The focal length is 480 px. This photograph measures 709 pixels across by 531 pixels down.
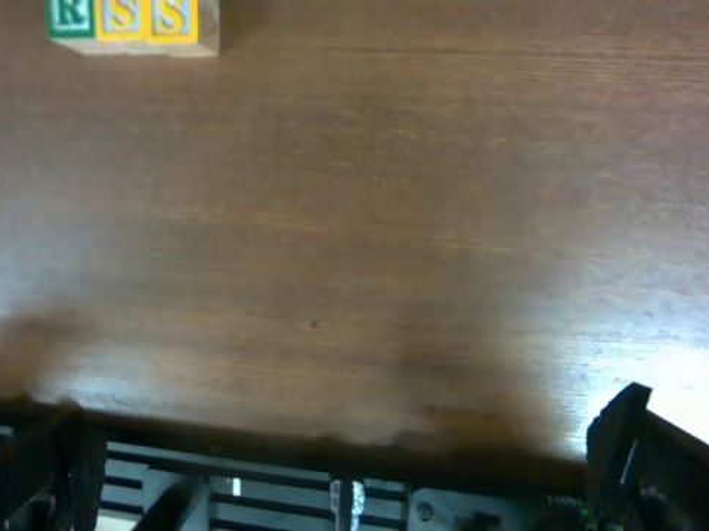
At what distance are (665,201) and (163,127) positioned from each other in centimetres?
29.5

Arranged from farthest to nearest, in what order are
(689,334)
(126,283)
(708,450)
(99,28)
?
(126,283) → (689,334) → (99,28) → (708,450)

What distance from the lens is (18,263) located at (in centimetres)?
32.1

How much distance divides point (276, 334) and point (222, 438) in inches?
3.46

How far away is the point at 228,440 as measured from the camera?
325 mm

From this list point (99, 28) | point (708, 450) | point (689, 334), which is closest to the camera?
point (708, 450)

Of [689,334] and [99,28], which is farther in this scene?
[689,334]

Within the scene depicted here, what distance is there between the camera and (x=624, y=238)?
276 millimetres

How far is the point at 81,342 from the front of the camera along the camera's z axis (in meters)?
0.325

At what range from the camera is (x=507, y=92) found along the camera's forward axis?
270 millimetres

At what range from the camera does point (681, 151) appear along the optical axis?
0.872ft

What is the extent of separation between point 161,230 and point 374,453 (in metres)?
0.201

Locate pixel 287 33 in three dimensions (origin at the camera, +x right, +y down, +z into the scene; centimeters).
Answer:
(-4.0, -13.6, 27.7)

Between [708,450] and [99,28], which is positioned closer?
[708,450]

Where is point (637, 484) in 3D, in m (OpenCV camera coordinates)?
(0.048, 0.037, 0.084)

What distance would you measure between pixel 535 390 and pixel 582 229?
0.099 m

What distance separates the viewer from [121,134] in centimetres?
29.8

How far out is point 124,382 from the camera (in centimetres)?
32.7

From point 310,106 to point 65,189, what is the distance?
0.175m

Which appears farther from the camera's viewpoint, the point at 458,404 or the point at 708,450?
the point at 458,404

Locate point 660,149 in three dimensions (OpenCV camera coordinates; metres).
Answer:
(0.164, -0.062, 0.267)

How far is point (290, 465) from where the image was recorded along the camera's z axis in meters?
0.317

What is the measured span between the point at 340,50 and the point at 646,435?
252mm
